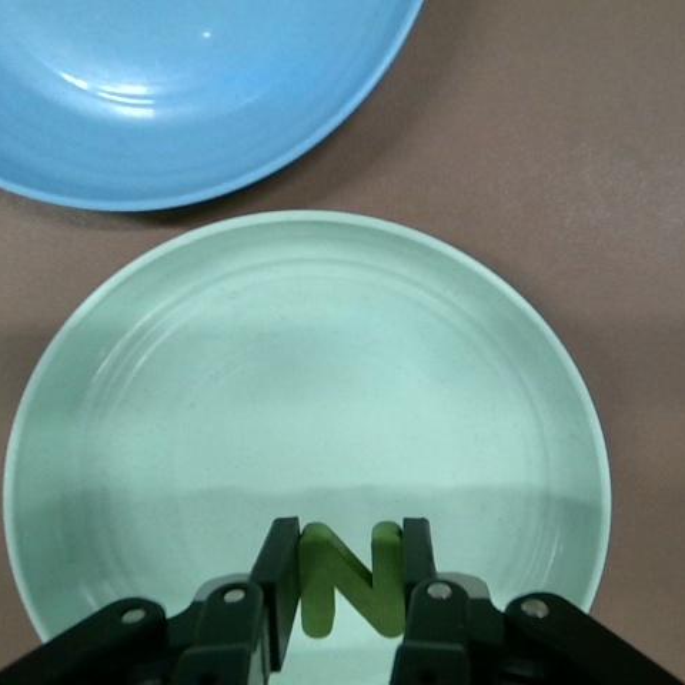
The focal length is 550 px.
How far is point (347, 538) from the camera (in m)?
0.20
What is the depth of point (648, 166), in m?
0.20
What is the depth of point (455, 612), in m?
0.11
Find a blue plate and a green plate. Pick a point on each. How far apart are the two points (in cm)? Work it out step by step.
Blue plate: at (129, 106), depth ≈ 18.6 cm
Green plate: at (328, 367), depth ≈ 19.8 cm
Difference across the image ≈ 11.1 cm
Depth difference = 19.8 − 18.6 = 1.2 cm
Distance = √(difference across the image² + depth difference²) = √(11.1² + 1.2²) = 11.2 cm
